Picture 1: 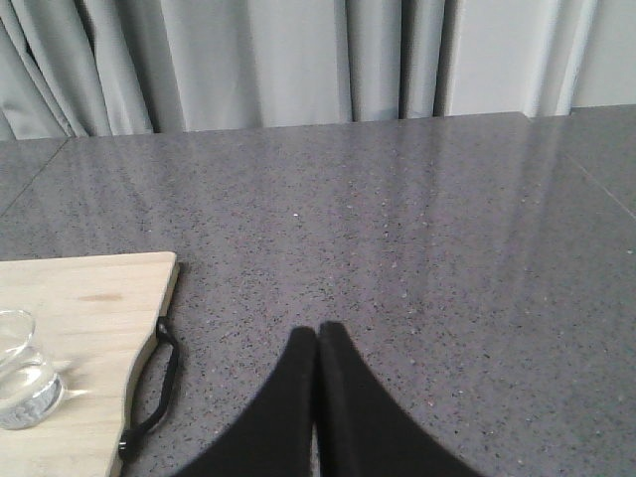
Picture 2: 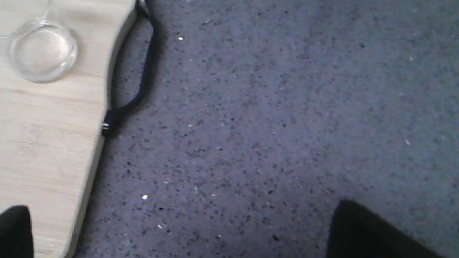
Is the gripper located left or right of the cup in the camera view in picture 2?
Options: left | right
right

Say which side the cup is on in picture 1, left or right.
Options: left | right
left

